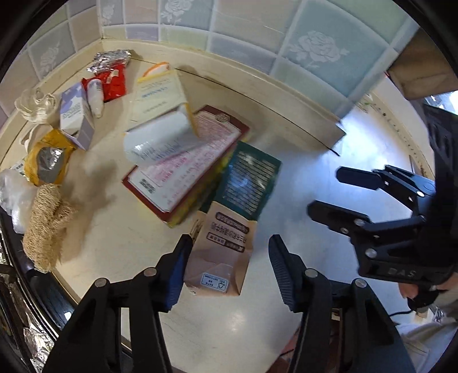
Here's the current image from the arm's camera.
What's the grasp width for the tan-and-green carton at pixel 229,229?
about 3 cm

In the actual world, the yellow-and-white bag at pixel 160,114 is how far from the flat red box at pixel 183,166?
about 5 cm

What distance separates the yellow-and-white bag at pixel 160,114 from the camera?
about 11 cm

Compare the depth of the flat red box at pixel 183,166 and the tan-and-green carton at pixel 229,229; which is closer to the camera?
the tan-and-green carton

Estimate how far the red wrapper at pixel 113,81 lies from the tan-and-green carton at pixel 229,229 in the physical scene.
about 27 cm

